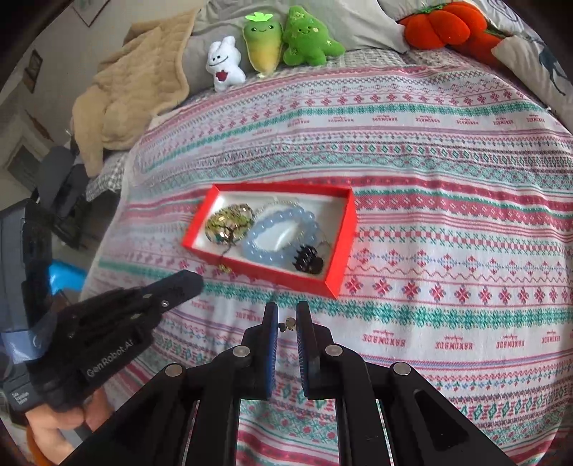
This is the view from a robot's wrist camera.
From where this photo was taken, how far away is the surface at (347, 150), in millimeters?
274 millimeters

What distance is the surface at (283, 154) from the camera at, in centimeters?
29 centimeters

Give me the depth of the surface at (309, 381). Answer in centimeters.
7 centimeters

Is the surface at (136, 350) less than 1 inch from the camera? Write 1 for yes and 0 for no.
0

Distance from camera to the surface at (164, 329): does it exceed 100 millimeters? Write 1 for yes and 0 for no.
1

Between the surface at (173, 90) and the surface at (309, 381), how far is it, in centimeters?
91 centimeters

